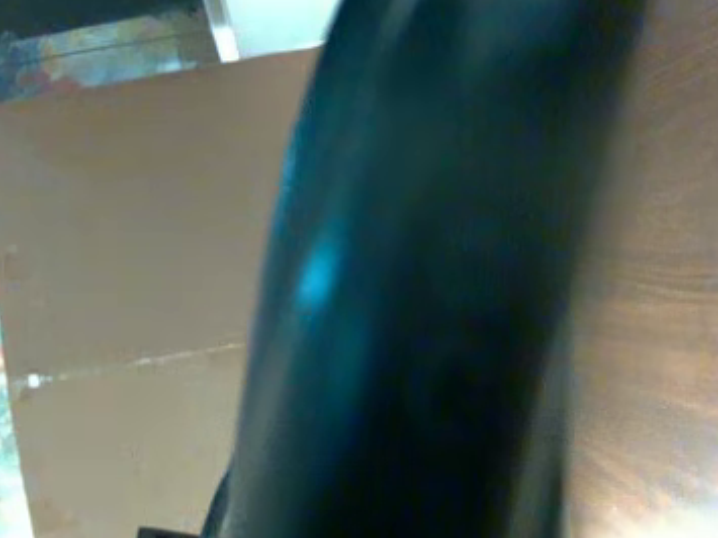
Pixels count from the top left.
closer to camera (pixel (215,401) vs pixel (708,85)) ... pixel (708,85)
pixel (603,445) camera range ... 83 cm
pixel (199,492) depth value ... 91 cm
farther of pixel (646,85) and pixel (181,237) ... pixel (181,237)
pixel (136,255) distance to camera ... 92 cm
pixel (199,492) distance from pixel (215,401) ... 13 cm
